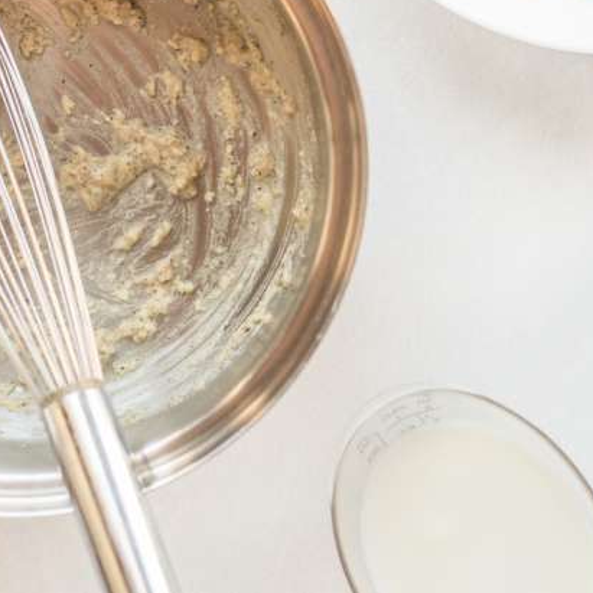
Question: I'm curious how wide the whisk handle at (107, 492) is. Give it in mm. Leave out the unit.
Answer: 18

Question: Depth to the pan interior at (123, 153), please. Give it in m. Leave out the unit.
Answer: 0.637

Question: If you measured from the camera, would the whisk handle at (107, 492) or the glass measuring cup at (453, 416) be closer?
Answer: whisk handle

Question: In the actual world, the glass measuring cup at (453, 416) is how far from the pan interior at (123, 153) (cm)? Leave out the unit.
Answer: 14.1

